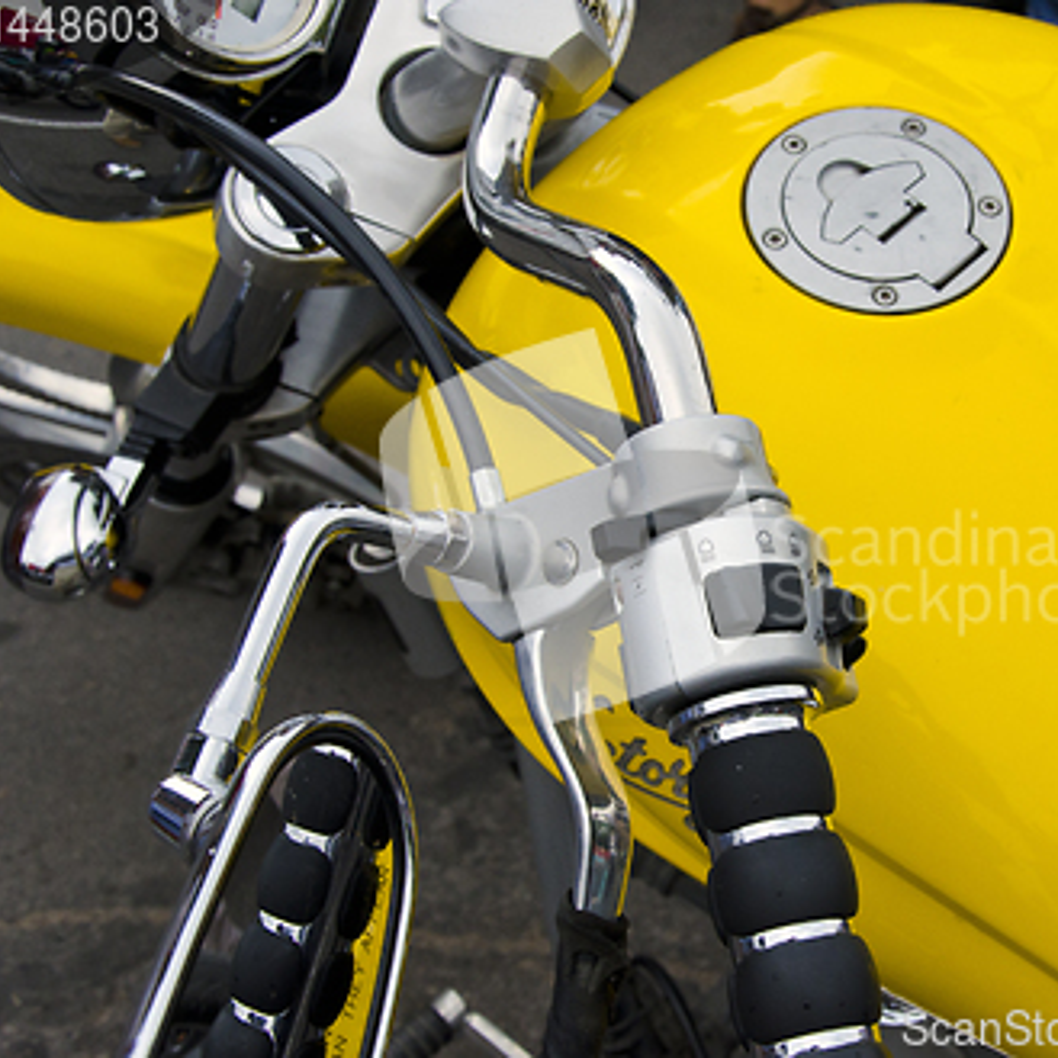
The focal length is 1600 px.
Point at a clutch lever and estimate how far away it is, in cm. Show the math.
Location: (580, 763)
Opposite edges: (548, 628), (619, 918)
Size in pixels = sqrt((619 - 548)^2 + (918 - 628)^2) = 299 px
Real size: about 10.5 cm
Distance from the camera = focal length * real size / size in pixels = 1600 * 10.5 / 299 = 56.2 cm
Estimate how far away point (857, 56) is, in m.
0.72
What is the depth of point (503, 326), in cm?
67.4
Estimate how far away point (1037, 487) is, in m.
0.63
